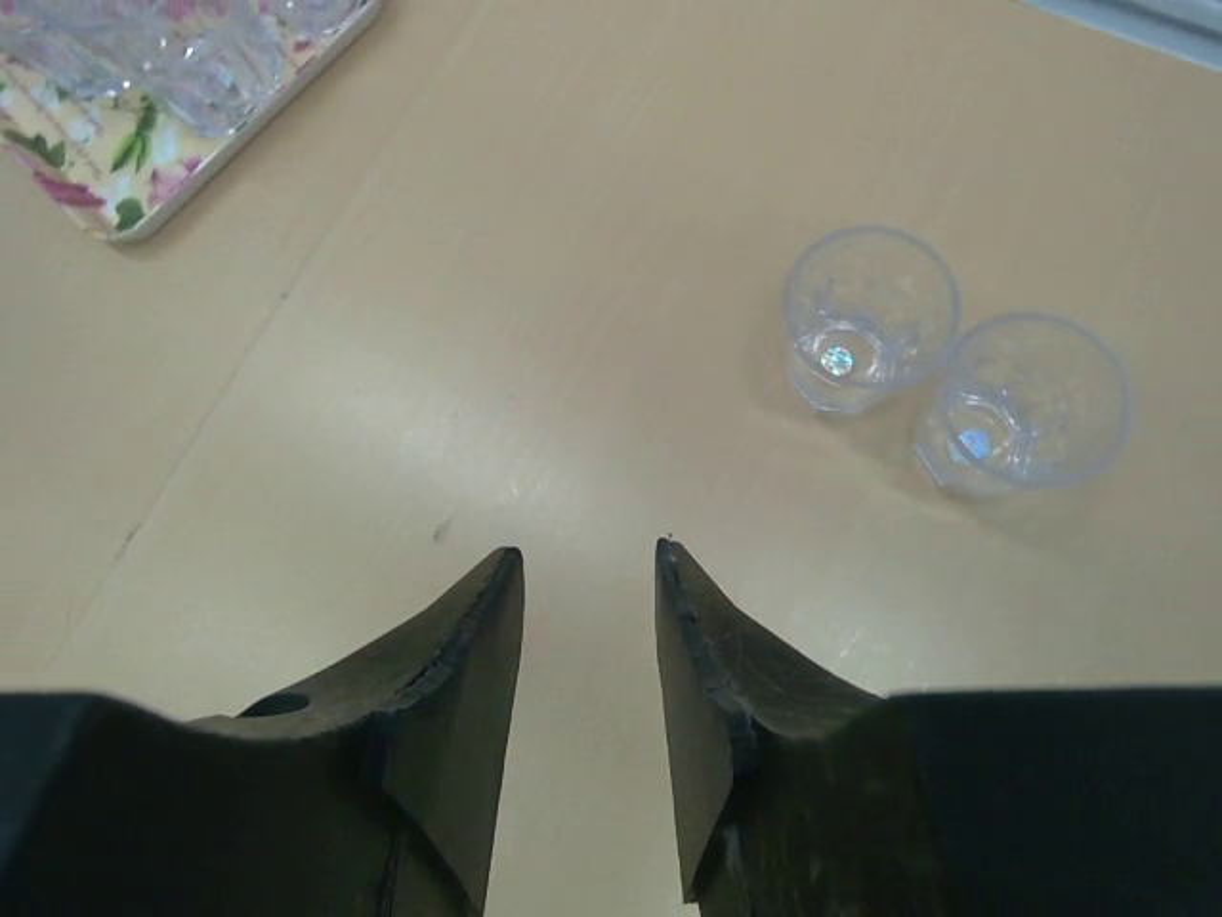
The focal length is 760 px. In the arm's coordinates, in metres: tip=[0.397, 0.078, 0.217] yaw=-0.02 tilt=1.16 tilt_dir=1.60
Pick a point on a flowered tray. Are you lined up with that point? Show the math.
Flowered tray: pixel (121, 163)
Spot straight below the gripper: (656, 628)
Gap right in the picture ≈ -0.288 m
Gap up in the picture ≈ 0.252 m
Picture right, in the arm's axes = (cos(yaw), sin(yaw)) = (cos(-0.02), sin(-0.02)) = (1.000, -0.020)
Picture up, in the arm's axes = (-sin(yaw), cos(yaw)) = (0.020, 1.000)
Move = gap right · picture right + gap up · picture up = -0.288 · (1.000, -0.020) + 0.252 · (0.020, 1.000) = (-0.283, 0.258) m
Target = tip + move = (0.397, 0.078) + (-0.283, 0.258) = (0.114, 0.336) m
Length of the move = √((-0.283)² + 0.258²) = 0.383 m
Lined up (within 0.02 m)? 0.383 ≥ 0.02, so no
